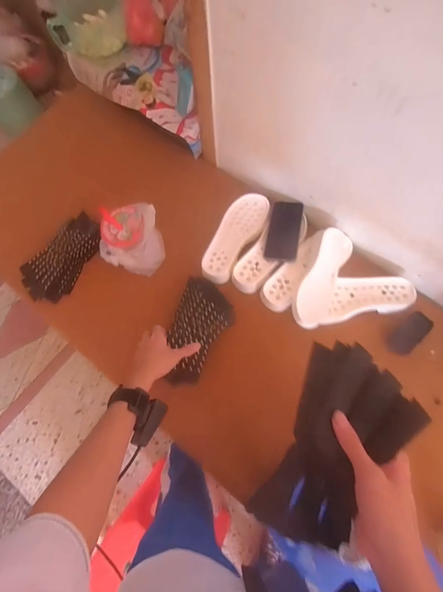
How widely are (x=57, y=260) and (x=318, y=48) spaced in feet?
2.348

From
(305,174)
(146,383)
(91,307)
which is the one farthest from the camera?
(91,307)

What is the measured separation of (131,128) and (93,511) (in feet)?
3.267

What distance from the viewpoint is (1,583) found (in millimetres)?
228

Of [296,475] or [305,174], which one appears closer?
[296,475]

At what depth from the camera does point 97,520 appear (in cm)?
35.4

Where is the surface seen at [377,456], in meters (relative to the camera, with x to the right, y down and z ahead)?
(0.153, 0.157, 0.308)

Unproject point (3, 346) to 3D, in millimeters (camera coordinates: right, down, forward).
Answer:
(-1087, 250, 1564)

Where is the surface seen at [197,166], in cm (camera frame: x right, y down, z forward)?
(-7.3, -39.7, 96.4)

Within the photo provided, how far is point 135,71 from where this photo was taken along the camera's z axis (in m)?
0.857

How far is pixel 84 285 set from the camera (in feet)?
2.681

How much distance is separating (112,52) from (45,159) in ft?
1.242

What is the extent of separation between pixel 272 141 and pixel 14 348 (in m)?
1.568

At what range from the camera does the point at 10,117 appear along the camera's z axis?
178.6 centimetres

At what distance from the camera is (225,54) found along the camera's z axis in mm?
650

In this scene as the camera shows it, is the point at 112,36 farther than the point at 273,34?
Yes

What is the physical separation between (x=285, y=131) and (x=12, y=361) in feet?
4.999

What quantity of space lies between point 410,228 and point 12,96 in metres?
2.144

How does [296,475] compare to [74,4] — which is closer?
[296,475]

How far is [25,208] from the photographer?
1053mm

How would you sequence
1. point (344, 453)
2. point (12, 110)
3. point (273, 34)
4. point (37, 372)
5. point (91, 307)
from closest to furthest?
1. point (344, 453)
2. point (273, 34)
3. point (91, 307)
4. point (37, 372)
5. point (12, 110)

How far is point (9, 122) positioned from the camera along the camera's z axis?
179.0 centimetres

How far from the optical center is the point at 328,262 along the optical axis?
2.339 feet
